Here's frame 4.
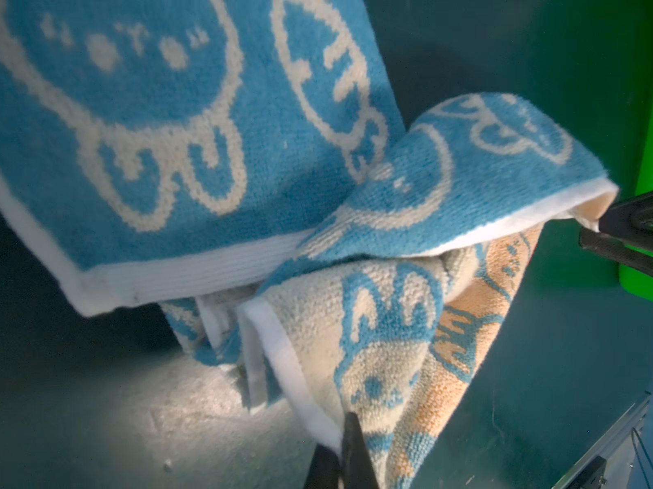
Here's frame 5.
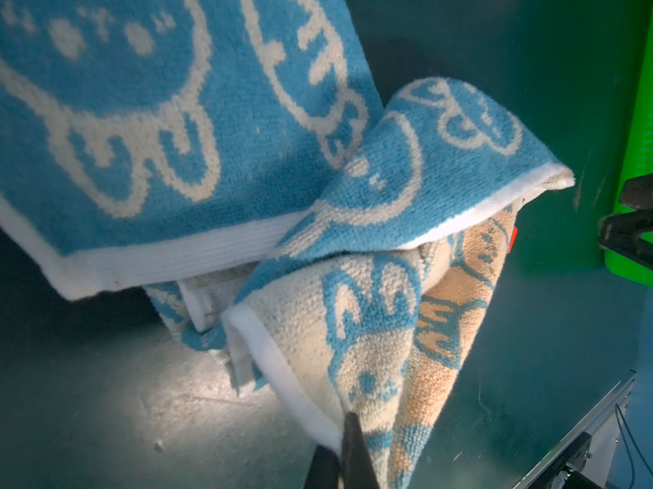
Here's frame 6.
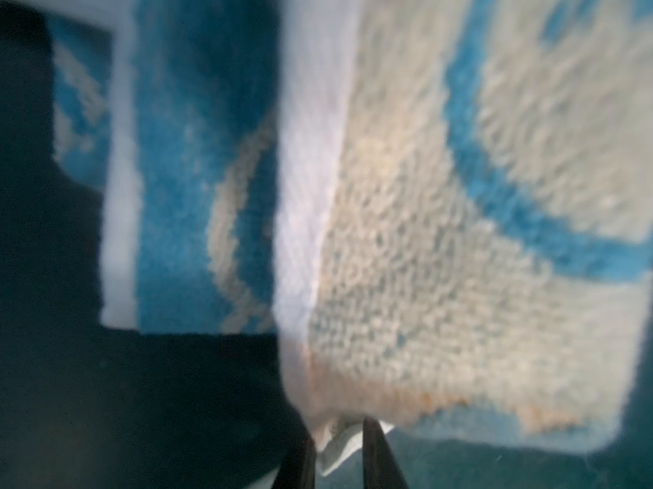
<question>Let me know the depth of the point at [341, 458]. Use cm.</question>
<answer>9.7 centimeters</answer>
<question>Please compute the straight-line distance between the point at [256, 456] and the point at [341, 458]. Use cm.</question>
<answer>3.0 centimeters</answer>
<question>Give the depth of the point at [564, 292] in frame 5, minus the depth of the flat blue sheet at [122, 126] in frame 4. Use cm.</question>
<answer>20.0 centimeters</answer>
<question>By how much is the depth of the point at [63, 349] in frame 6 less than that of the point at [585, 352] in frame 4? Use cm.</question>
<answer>23.2 centimeters</answer>
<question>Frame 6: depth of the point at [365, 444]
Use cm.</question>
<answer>7.5 centimeters</answer>
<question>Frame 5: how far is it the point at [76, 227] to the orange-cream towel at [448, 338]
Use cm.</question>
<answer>14.6 centimeters</answer>
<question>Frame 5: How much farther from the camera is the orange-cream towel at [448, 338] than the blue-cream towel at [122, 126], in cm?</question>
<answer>3.7 centimeters</answer>
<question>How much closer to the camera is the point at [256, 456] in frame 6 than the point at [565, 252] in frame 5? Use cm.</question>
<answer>17.5 centimeters</answer>
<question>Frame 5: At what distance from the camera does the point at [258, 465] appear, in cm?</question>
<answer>14.9 centimeters</answer>
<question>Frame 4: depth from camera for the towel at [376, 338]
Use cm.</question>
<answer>9.1 centimeters</answer>
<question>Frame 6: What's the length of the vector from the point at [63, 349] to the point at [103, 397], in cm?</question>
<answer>1.6 centimeters</answer>
